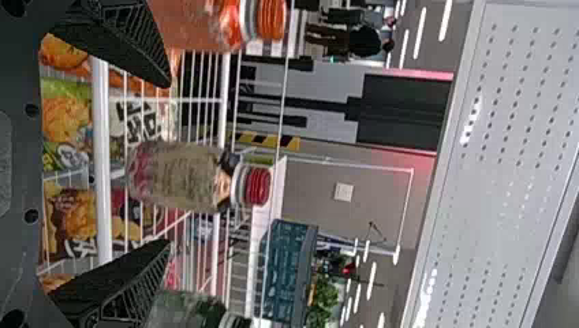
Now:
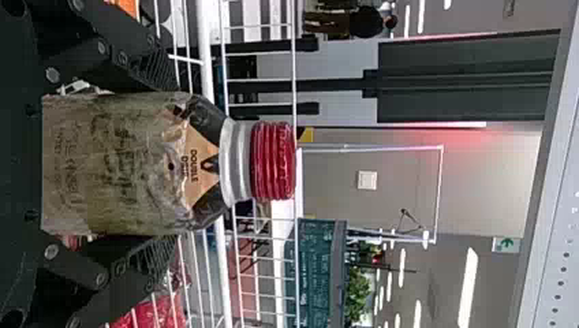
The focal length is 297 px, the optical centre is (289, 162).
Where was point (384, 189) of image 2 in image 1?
[358, 202]
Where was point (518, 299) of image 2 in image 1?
[410, 281]
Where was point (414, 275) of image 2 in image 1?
[382, 289]
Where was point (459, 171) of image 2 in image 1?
[426, 194]
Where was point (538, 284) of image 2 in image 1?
[422, 271]
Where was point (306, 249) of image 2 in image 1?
[279, 247]
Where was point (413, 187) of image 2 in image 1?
[384, 204]
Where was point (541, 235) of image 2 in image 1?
[425, 239]
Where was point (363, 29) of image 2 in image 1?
[362, 47]
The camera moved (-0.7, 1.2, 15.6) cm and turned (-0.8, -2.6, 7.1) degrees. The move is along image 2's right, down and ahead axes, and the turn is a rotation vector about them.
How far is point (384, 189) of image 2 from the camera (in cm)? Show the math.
In image 1: (358, 202)
Lens distortion: small
With the camera's turn undone = (358, 202) rotated by (0.8, 2.6, -7.1) degrees = (376, 188)
Disparity in x = 376 - 384 = -8 px, too small to triangulate
Depth ~ 194.8 cm
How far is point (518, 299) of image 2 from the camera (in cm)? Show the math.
In image 1: (410, 281)
Lens distortion: small
With the camera's turn undone = (410, 281) rotated by (0.8, 2.6, -7.1) degrees = (439, 262)
Disparity in x = 439 - 518 = -79 px
Pixels from centre = 439 - 289 = 150 px
Depth = (focal length * move right - pixels from centre * move ahead) / disparity = (297 * (-0.7) - 150 * 15.6) / (-79) = (-207.9 - 2340) / (-79) = -2547.9 / (-79) = 32.3 cm
